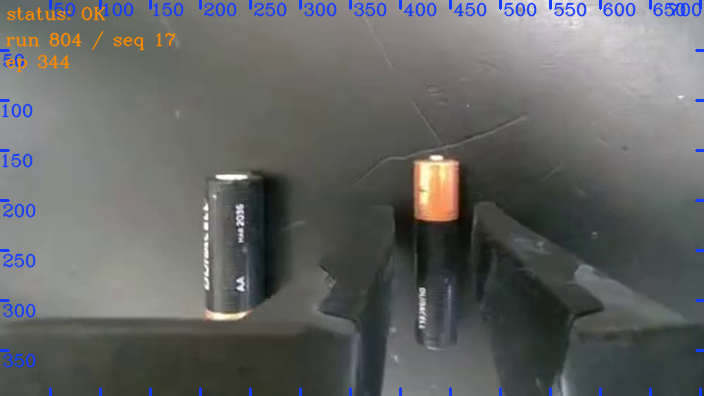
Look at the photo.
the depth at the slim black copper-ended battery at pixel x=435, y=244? Approx. 75 mm.
